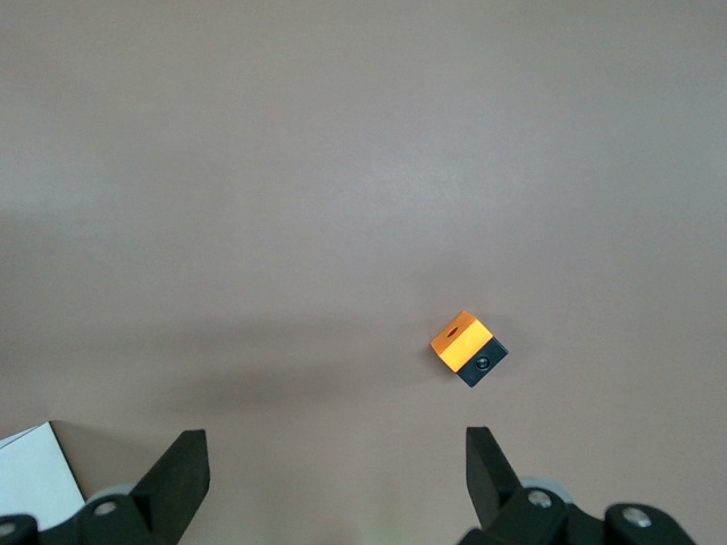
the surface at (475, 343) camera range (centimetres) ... 59
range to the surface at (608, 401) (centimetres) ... 68
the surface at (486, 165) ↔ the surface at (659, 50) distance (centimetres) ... 30
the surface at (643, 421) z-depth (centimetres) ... 68
